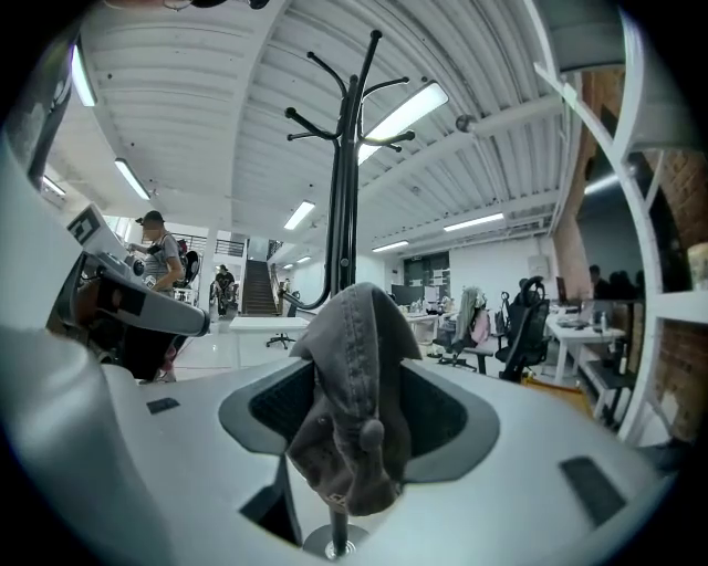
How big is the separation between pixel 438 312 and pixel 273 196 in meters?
3.80

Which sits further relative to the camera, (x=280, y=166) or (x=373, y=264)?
(x=373, y=264)

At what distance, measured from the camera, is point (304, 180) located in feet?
7.89

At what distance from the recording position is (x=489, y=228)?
3062mm

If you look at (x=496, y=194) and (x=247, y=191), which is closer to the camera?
(x=496, y=194)

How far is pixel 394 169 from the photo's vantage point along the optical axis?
2028 millimetres

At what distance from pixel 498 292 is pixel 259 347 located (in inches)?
211.64

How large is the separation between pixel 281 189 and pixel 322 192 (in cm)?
73.4

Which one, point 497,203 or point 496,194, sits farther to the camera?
point 497,203

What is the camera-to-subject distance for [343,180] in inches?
10.46

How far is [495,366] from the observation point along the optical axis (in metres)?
1.83

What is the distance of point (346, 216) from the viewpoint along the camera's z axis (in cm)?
25.9

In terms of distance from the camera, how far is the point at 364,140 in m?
0.27

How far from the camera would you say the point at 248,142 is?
1537 mm

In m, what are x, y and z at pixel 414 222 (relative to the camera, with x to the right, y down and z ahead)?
(1.378, -1.340, 3.703)

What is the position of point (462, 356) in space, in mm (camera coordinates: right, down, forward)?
(1767, 1272, 2337)

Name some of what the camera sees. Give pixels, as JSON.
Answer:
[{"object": "cap", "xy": [349, 410]}]

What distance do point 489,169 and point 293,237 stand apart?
14.467ft
